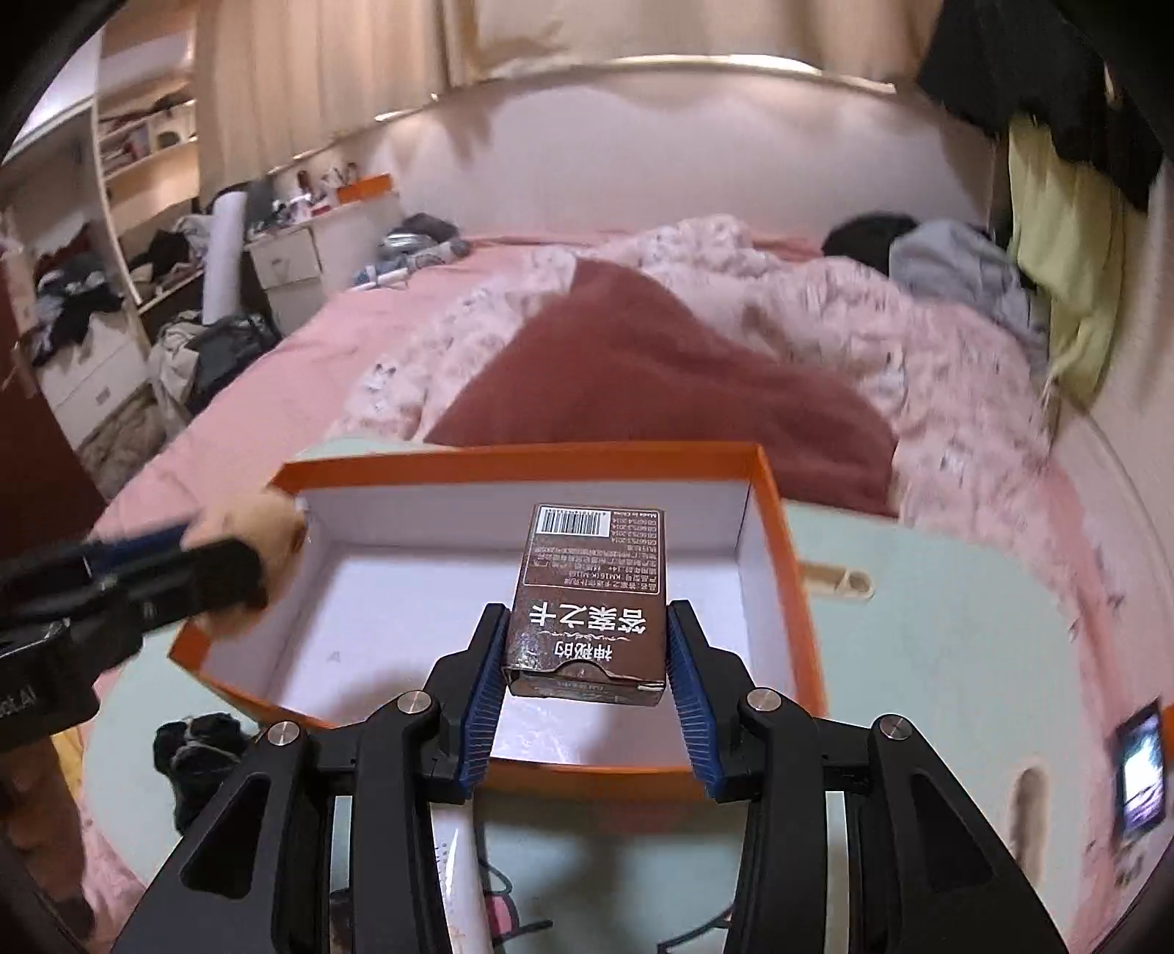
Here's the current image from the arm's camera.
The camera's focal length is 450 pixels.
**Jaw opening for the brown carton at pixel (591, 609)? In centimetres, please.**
3.9 cm

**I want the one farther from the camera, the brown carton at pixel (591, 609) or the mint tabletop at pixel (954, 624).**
the mint tabletop

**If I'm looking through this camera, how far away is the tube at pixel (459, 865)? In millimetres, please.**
118 mm

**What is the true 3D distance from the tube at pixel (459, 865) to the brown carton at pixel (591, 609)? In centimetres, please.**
11.3 cm

